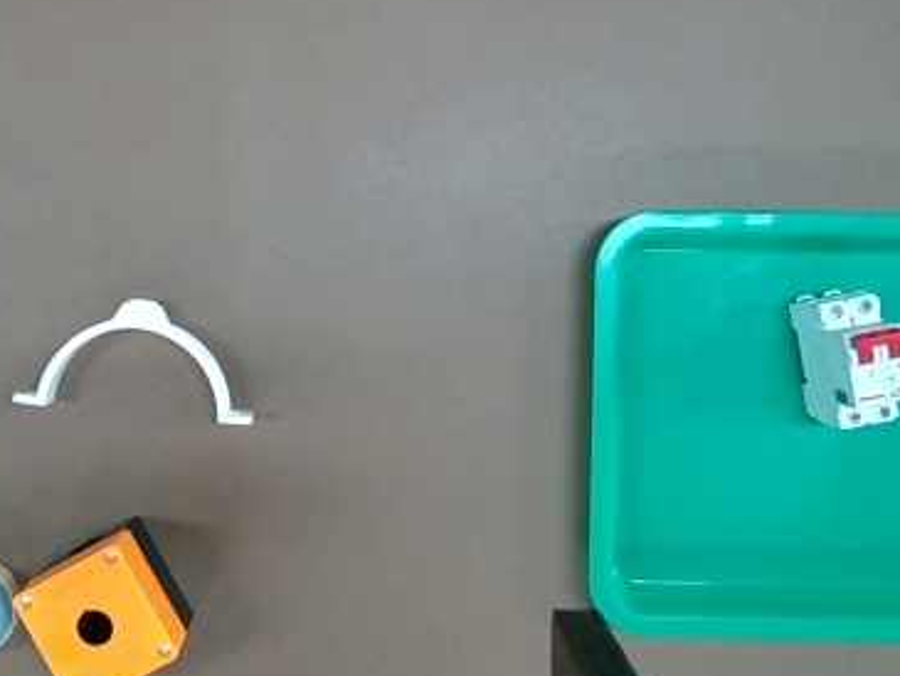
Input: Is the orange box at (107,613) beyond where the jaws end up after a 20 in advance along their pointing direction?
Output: no
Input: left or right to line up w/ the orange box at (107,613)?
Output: For the orange box at (107,613), it's left.
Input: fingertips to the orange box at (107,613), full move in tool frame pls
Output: The gripper should go 4.7 in to the left, 7.0 in down and 14.8 in forward.
